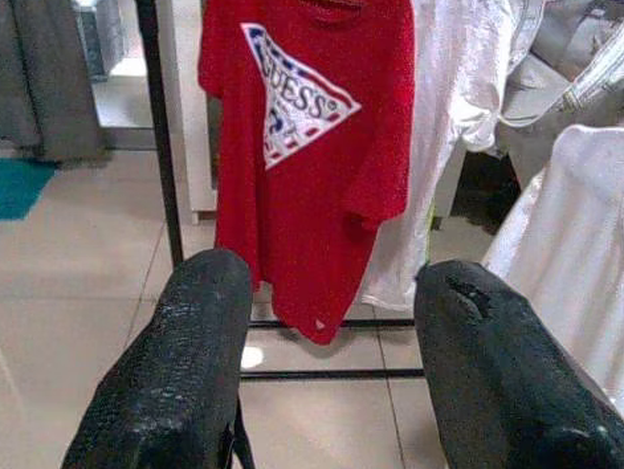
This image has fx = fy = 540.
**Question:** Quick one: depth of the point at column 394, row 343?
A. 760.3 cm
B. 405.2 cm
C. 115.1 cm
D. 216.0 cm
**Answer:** C

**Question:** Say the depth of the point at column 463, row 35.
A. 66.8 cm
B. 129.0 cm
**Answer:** A

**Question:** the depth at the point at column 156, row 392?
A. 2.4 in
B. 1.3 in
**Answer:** A

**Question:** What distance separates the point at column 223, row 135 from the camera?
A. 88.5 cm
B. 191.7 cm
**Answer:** A

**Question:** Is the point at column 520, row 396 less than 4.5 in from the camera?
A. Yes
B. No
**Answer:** A

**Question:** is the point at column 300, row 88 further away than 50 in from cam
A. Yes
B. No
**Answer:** B

